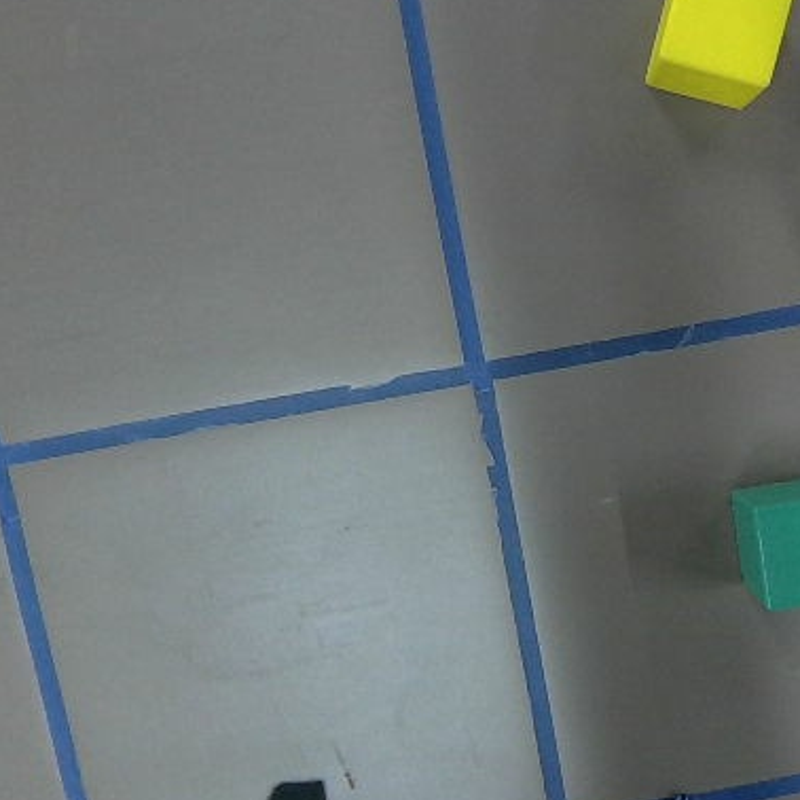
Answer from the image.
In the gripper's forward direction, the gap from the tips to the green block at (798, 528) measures 0.282 m.
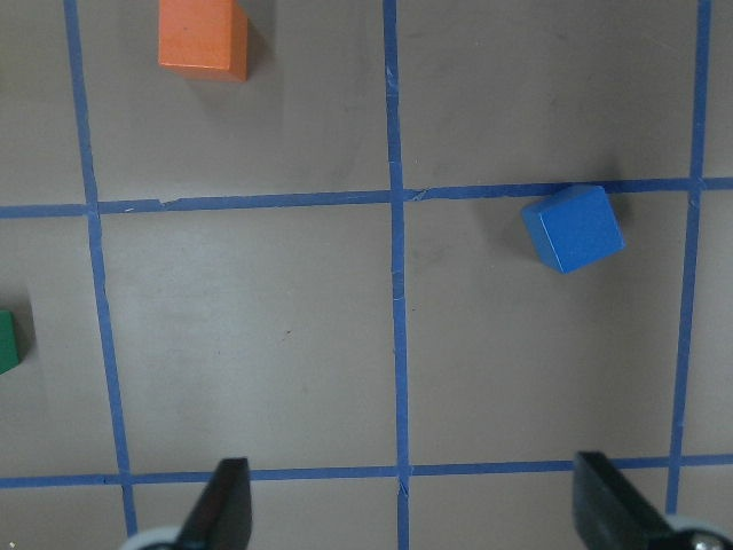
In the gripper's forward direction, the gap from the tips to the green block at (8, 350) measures 0.273 m.
